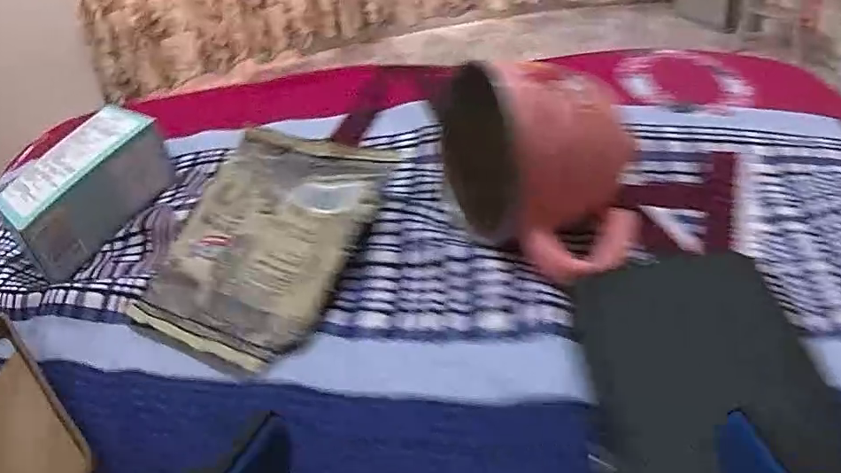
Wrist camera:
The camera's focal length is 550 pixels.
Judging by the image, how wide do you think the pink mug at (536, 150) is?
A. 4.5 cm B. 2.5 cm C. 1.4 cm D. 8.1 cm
D
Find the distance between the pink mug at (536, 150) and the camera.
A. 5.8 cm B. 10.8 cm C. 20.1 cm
C
